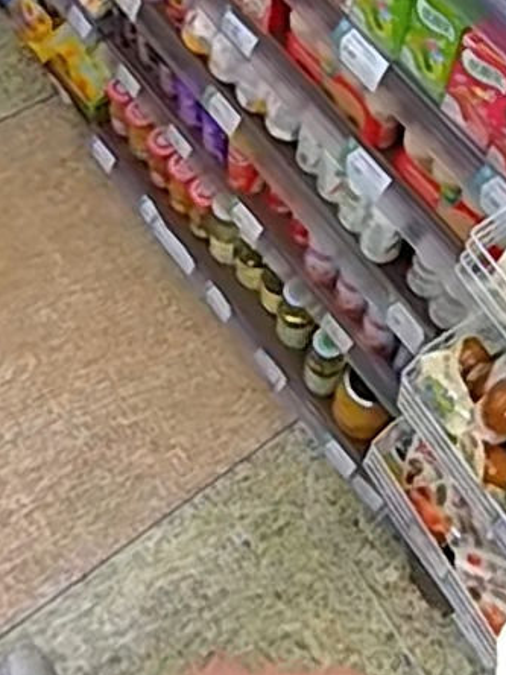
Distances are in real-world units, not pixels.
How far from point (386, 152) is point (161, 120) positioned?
0.614 metres

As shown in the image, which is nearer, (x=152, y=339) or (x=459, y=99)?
(x=459, y=99)

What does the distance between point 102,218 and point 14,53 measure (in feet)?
1.328

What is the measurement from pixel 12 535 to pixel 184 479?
0.860 feet

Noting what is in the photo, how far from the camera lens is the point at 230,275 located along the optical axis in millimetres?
1623

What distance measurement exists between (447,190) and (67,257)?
98.0 centimetres

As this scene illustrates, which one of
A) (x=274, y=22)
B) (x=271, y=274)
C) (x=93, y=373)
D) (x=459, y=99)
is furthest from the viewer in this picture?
(x=93, y=373)

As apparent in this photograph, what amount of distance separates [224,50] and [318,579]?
0.843 m

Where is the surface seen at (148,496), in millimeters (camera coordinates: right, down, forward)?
(-158, 238, 1655)

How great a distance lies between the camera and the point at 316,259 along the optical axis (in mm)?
1362

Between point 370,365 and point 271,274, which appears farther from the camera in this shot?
point 271,274

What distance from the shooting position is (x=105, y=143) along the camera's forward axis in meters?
1.748

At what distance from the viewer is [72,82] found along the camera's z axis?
1747 millimetres

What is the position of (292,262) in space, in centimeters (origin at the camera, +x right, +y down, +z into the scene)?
(5.7, -11.1, 144.7)

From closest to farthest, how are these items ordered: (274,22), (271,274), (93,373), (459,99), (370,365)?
(459,99), (274,22), (370,365), (271,274), (93,373)

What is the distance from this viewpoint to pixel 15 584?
159.5 cm

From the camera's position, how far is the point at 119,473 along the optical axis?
1668mm

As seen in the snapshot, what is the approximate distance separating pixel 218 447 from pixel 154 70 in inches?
24.21

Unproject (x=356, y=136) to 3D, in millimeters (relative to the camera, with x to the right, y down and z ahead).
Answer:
(109, -215, 1042)

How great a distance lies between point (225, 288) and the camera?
1.636m

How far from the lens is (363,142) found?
40.84 inches

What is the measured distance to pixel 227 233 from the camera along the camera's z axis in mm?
1576
